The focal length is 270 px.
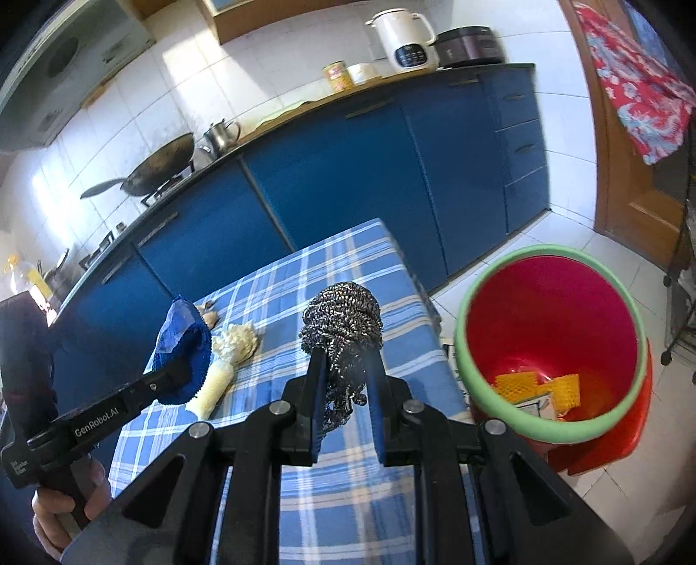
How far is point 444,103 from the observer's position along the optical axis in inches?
25.97

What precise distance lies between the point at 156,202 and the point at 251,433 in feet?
2.378

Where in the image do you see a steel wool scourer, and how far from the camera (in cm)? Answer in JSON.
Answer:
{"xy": [344, 317], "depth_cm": 13.0}

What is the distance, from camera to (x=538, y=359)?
37.7 centimetres

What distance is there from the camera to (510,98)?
0.706 meters

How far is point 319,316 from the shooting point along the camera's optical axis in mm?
134

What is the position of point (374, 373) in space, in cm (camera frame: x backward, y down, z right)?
(-9.7, 3.2, 1.1)

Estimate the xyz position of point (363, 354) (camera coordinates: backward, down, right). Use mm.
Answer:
(-119, 31, 8)

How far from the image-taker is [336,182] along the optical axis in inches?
27.13

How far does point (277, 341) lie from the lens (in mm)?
338

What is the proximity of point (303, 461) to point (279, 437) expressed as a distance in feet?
0.033

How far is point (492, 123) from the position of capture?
0.743 metres

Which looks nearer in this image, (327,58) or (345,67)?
(345,67)

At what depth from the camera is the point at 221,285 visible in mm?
716

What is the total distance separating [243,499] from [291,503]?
0.188m

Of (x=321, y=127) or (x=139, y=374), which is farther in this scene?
(x=139, y=374)

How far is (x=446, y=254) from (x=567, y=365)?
0.685 m

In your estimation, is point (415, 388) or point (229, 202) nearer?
point (415, 388)
